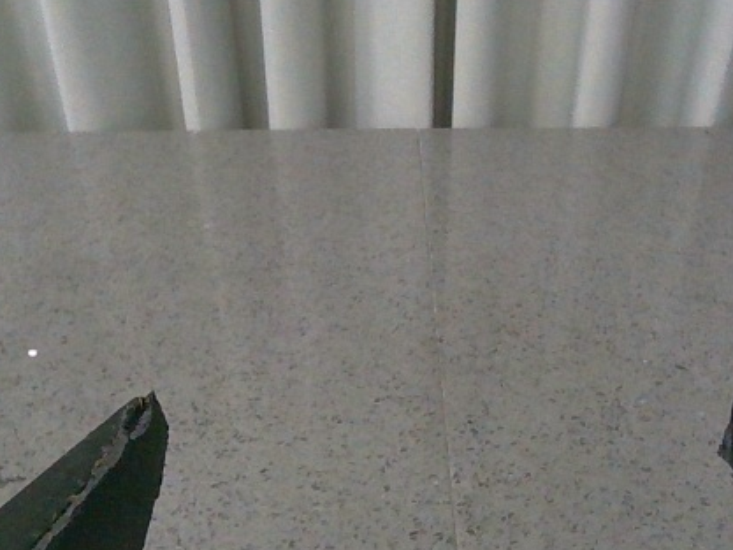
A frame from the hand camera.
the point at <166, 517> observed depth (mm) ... 284
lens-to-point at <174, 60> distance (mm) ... 692
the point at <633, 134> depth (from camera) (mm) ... 634
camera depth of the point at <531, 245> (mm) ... 465
